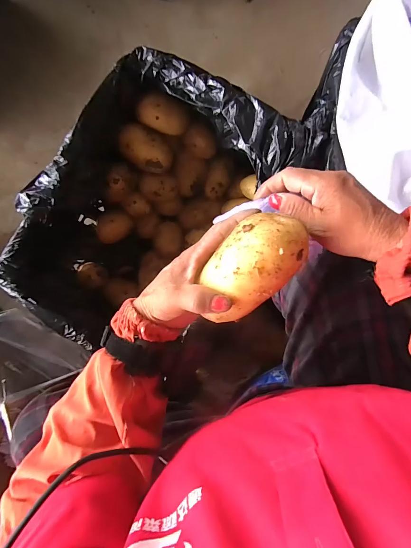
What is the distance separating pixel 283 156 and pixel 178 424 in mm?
430

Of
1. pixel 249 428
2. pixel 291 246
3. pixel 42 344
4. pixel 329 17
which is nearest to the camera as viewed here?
pixel 291 246

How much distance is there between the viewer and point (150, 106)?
1.780 ft

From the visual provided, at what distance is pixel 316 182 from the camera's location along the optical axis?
0.23 metres

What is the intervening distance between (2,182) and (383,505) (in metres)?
1.08

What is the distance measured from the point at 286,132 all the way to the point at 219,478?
17.93 inches

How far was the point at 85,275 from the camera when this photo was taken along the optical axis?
684mm

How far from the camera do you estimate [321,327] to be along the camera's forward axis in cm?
36.1

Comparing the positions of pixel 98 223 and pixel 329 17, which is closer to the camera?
pixel 98 223

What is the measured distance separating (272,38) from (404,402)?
93.6cm

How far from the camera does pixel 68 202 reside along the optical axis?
54.6cm

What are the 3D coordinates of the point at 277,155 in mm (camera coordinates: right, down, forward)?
(114, -188, 468)

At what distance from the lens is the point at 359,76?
48.0 centimetres

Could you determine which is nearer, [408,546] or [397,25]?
[408,546]

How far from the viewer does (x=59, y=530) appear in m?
0.20

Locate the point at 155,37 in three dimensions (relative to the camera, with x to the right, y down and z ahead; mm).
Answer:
(-143, -682, 854)

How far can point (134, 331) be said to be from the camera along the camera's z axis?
27.7 centimetres

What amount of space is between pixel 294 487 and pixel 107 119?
57.3cm

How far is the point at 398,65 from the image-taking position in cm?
41.1

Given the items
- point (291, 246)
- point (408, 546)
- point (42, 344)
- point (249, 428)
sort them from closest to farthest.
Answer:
point (408, 546)
point (291, 246)
point (249, 428)
point (42, 344)

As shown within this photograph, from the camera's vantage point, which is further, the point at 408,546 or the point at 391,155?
the point at 391,155

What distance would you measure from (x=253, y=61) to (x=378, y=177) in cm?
60.0

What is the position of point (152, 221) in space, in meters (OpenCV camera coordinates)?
(-0.128, -0.126, 0.711)
